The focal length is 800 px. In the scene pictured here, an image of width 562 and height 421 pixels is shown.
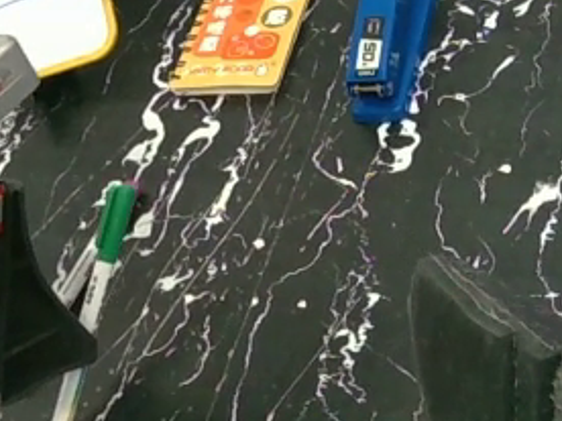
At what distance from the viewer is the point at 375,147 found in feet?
1.500

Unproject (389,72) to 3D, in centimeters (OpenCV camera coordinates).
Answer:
(6.0, -7.7, 44.8)

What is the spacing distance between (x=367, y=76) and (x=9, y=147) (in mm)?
277

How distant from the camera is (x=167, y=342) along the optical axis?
16.91 inches

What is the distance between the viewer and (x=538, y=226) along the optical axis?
39.7 cm

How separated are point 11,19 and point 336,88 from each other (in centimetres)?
25.3

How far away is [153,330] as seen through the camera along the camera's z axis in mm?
437

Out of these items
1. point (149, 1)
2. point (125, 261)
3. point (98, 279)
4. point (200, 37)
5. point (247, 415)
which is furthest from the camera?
point (149, 1)

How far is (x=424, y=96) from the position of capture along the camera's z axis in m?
0.467

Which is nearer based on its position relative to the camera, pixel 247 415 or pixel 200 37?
pixel 247 415

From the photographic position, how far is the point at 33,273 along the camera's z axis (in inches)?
13.70

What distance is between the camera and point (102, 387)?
1.402ft

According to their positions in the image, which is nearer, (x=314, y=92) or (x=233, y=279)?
(x=233, y=279)

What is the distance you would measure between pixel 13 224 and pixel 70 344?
83 mm

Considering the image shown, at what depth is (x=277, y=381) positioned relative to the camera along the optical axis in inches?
15.58

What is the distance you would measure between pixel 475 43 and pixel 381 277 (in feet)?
0.530

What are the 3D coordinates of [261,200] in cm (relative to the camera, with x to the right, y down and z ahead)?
(-1.2, -0.6, 46.4)

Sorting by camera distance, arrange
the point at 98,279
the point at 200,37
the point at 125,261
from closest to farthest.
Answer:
the point at 98,279, the point at 125,261, the point at 200,37

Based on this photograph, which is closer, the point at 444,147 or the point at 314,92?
the point at 444,147

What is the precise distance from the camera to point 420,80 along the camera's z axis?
47.5cm

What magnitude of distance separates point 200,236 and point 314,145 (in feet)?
0.281

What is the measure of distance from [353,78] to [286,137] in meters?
0.060

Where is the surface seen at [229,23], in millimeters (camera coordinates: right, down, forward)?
(-36, -129, 547)
